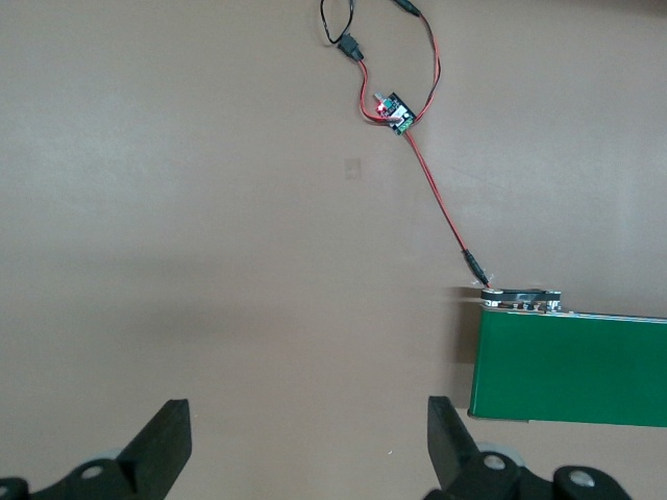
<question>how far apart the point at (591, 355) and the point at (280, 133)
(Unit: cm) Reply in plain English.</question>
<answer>Just about 52.3 cm.</answer>
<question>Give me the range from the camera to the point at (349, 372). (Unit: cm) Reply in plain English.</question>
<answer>The camera is 61.0 cm from the point at (349, 372).</answer>
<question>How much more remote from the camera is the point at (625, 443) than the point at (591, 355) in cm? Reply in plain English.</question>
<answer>9.4 cm farther.</answer>
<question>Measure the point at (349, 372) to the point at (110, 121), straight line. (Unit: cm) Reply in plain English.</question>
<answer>That's roughly 49.6 cm.</answer>
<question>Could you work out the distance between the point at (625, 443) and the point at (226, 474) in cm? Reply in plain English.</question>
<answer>Around 63.2 cm, point to point.</answer>
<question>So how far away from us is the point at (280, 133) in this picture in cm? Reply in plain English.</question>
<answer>Estimated at 56.6 cm.</answer>
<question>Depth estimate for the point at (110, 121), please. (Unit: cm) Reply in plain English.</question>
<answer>Approximately 55.7 cm.</answer>
